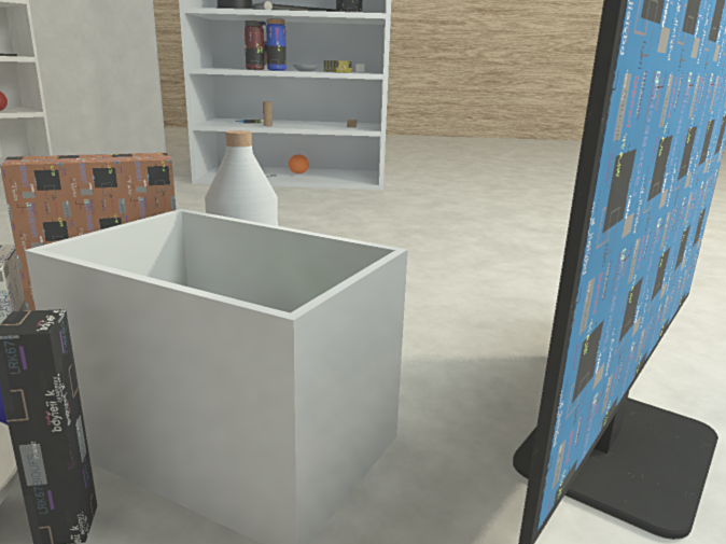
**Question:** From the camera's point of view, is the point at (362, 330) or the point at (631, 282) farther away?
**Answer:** The point at (362, 330).

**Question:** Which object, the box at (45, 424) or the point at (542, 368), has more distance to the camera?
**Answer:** The point at (542, 368).

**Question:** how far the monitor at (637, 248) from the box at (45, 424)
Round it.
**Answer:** About 19 inches.

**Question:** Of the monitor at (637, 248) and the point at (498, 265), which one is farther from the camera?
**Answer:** The point at (498, 265).

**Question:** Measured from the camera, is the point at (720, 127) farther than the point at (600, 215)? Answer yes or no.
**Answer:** Yes.

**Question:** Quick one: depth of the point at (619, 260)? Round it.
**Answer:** About 16 inches.

